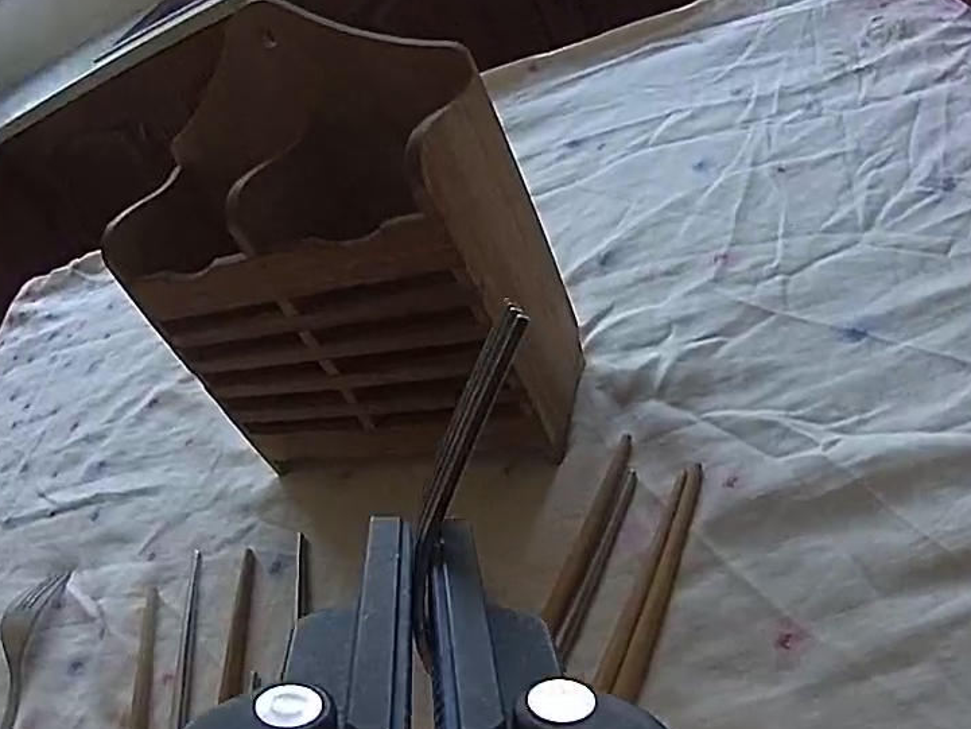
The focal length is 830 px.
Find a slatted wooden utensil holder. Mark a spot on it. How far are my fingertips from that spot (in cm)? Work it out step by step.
Where the fingertips would meet: pixel (414, 554), depth ≈ 12.9 cm
Slatted wooden utensil holder: pixel (393, 236), depth ≈ 26.2 cm
Forward = object depth − fingertip depth = 26.2 − 12.9 = 13.3 cm
Right of the fingertips ≈ -0.6 cm
Down from the fingertips ≈ -6.5 cm
Distance = √(forward² + right² + down²) = √(13.3² + (-0.6)² + (-6.5)²) = 14.8 cm
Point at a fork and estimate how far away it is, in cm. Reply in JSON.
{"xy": [20, 620], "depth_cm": 35.7}
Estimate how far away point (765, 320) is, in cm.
31.4
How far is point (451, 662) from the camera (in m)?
0.091
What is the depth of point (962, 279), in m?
0.275
